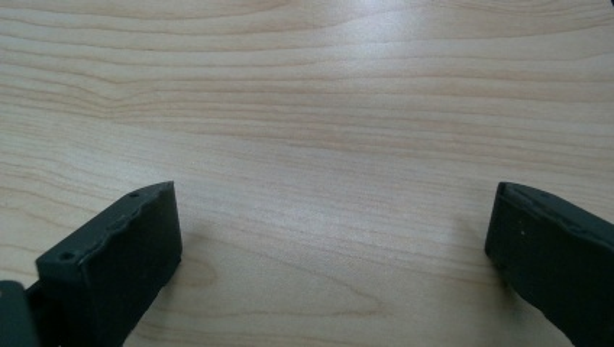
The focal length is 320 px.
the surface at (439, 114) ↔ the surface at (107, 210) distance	112 mm
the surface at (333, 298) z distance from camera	91 mm
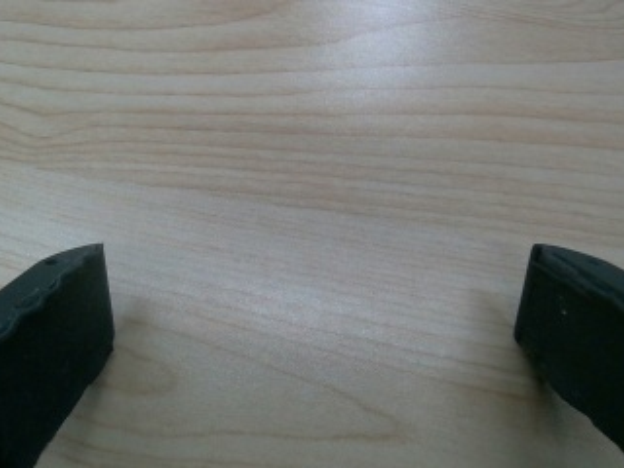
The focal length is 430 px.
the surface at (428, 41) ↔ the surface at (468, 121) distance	35 mm
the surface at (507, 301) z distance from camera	106 mm
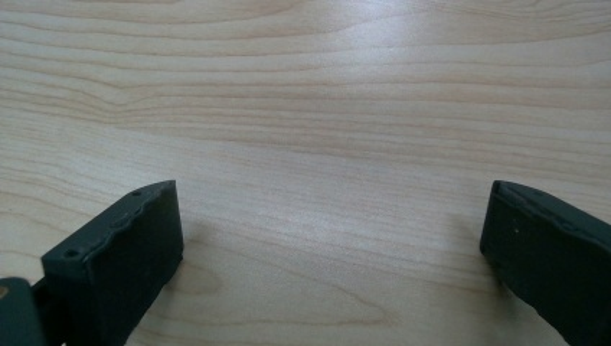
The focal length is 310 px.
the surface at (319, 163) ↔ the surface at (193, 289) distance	57 mm
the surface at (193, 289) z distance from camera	92 mm
